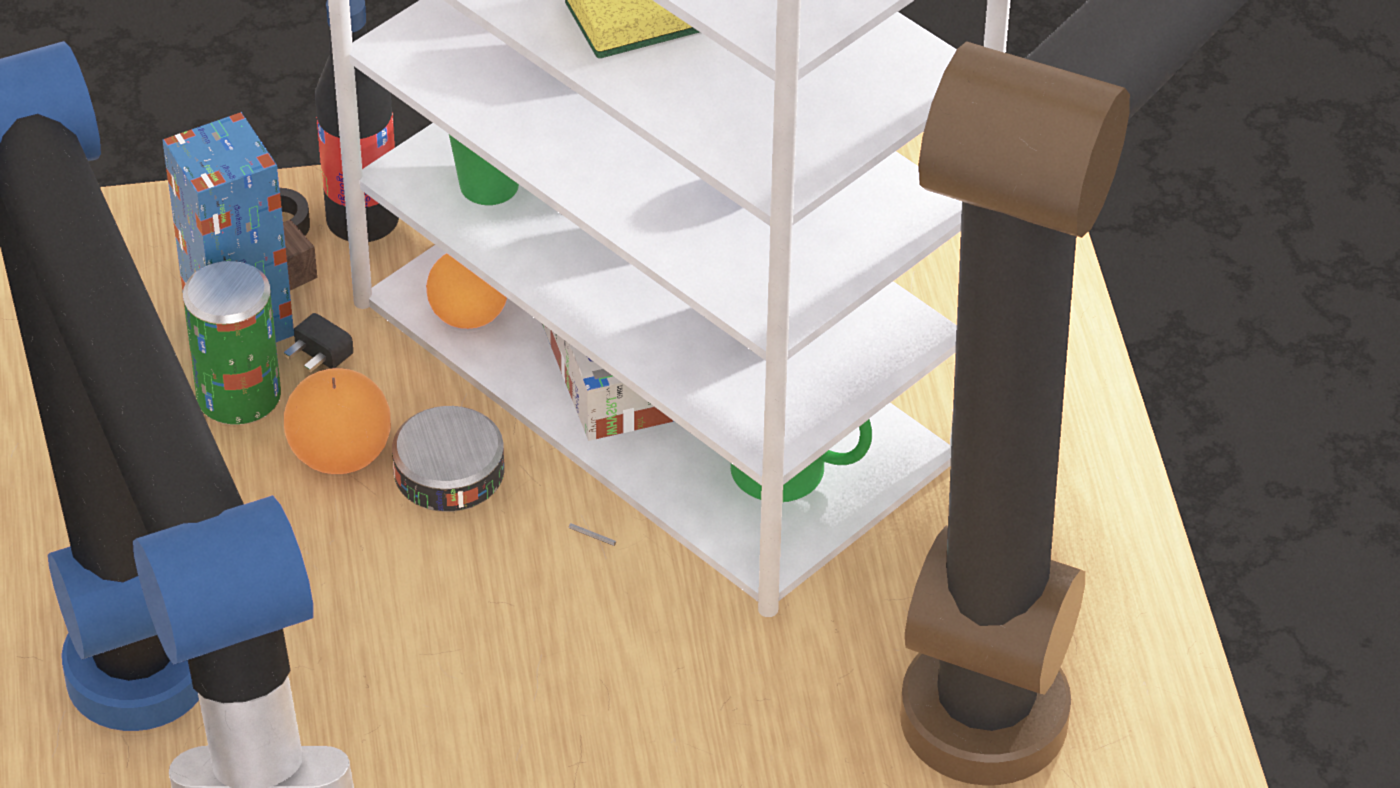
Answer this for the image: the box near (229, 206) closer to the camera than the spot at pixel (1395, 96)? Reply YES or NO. YES
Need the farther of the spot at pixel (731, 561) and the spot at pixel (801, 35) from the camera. The farther one is the spot at pixel (731, 561).
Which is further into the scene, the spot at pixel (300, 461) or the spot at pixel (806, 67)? My answer is the spot at pixel (300, 461).
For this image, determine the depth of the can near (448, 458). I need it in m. Depth: 2.85 m.
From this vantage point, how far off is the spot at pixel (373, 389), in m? That's 2.86 m.
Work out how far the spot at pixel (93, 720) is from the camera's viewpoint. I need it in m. 2.72 m.
